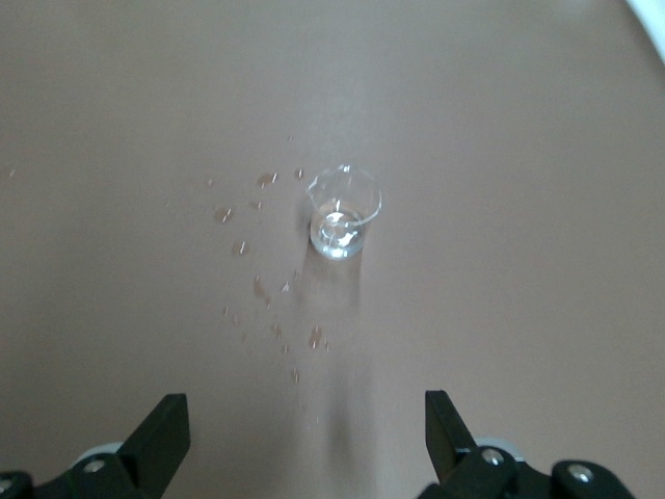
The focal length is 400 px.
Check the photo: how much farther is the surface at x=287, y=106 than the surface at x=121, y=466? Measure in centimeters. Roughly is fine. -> 29 cm
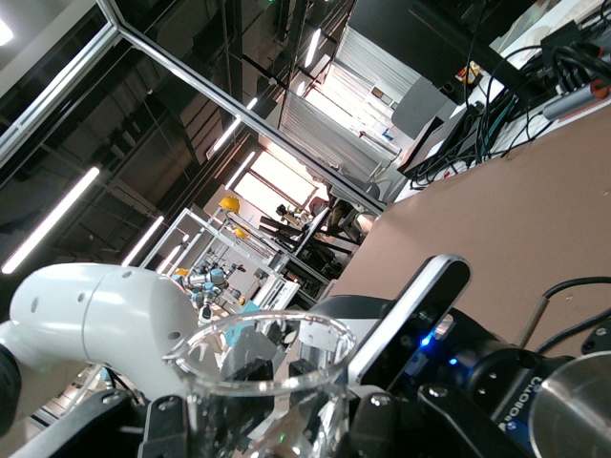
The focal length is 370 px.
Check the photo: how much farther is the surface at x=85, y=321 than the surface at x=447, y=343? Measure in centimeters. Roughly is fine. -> 20 cm
